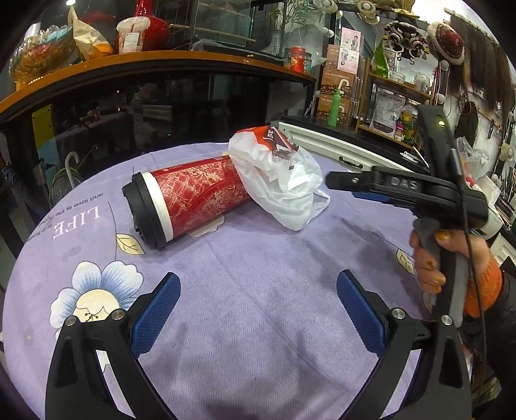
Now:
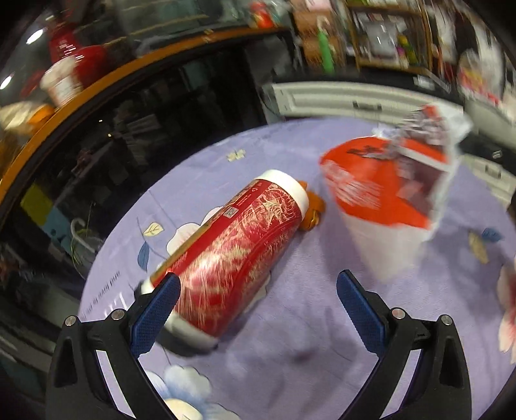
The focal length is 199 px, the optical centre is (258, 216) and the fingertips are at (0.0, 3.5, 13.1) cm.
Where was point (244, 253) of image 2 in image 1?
[217, 178]
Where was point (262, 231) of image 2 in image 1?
[233, 174]
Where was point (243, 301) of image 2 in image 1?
[203, 212]
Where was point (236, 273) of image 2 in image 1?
[208, 187]
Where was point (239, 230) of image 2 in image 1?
[220, 166]
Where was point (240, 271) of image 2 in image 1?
[210, 187]
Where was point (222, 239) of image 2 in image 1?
[207, 166]
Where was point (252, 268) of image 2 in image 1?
[218, 191]
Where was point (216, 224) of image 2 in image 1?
[208, 162]
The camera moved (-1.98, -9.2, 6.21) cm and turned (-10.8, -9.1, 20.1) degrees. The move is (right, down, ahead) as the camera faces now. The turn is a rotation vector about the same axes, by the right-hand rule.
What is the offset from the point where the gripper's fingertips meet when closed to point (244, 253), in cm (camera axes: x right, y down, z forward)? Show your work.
Same point in image 1: (217, 178)
Lens distortion: small
With the camera's turn undone = (217, 178) rotated by (10.8, 9.1, -20.1) degrees = (230, 151)
Shift in y = 151 - 253 = -102 px
Pixels from centre = 151 - 216 = -65 px
Depth = (focal length × move down - pixels from centre × move ahead) / shift = (199 × (-9.2) - (-65) × 6.21) / (-102) = (-1830.8 - (-403.65)) / (-102) = -1427.15 / (-102) = 14.0 cm
Right of the camera = (x - centre x) × depth / focal length = (244 - 258) × 14.0 / 199 = -1.0 cm
Down from the camera = (y - centre y) × depth / focal length = (253 - 216) × 14.0 / 199 = 2.6 cm
Offset = (right, down, depth) - fingertips = (-1.0, 2.6, 14.0) - (0.0, 3.5, 13.1) = (-1.0, -0.9, 0.9) cm
Is that point where the fingertips would close? maybe
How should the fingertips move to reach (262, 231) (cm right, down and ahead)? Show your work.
Same point in image 1: (233, 174)
Lens distortion: small
With the camera's turn undone = (233, 174) rotated by (10.8, 9.1, -20.1) degrees = (244, 141)
Shift in y = 141 - 231 = -90 px
Pixels from centre = 141 - 216 = -75 px
Depth = (focal length × move down - pixels from centre × move ahead) / shift = (199 × (-9.2) - (-75) × 6.21) / (-90) = (-1830.8 - (-465.75)) / (-90) = -1365.05 / (-90) = 15.2 cm
Right of the camera = (x - centre x) × depth / focal length = (262 - 258) × 15.2 / 199 = 0.3 cm
Down from the camera = (y - centre y) × depth / focal length = (231 - 216) × 15.2 / 199 = 1.1 cm
Offset = (right, down, depth) - fingertips = (0.3, 1.1, 15.2) - (0.0, 3.5, 13.1) = (0.3, -2.4, 2.1) cm
Is that point where the fingertips would close? no
